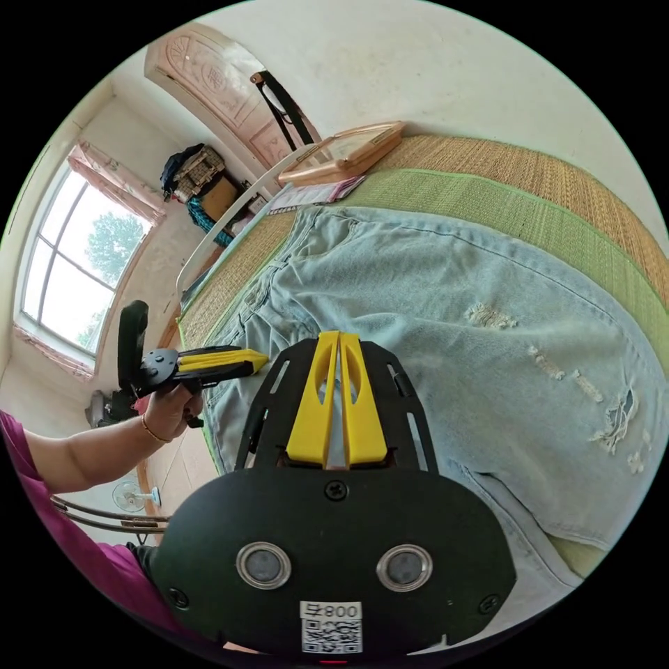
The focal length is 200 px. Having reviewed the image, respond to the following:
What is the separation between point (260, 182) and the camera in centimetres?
68.2

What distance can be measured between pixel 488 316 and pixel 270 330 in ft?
1.16

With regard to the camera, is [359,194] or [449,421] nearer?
[449,421]

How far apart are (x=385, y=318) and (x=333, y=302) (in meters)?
0.09

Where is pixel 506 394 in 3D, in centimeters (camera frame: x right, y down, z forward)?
(17.6, 5.9, 15.4)

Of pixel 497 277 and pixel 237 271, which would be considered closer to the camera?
pixel 497 277

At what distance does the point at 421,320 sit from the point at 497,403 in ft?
0.41

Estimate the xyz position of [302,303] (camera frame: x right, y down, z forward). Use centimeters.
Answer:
(-5.9, -5.8, 31.7)

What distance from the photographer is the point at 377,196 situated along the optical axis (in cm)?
40.3

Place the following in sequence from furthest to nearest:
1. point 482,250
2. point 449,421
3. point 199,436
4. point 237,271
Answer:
point 199,436, point 237,271, point 482,250, point 449,421

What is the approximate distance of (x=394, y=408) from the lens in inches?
2.92

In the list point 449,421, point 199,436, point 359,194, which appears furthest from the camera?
point 199,436

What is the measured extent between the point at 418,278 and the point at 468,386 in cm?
16.1

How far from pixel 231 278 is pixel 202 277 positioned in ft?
0.98

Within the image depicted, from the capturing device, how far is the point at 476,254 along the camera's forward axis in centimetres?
22.9

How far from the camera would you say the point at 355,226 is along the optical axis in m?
0.36

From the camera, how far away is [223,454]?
300 mm

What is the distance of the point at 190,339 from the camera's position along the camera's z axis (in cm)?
55.9

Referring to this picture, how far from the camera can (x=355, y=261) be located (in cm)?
30.0

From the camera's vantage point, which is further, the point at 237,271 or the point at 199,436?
the point at 199,436

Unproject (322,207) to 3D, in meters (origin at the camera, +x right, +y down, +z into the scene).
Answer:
(-0.039, -0.324, 0.419)

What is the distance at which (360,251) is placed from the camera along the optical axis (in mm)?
300

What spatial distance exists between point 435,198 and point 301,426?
468 millimetres
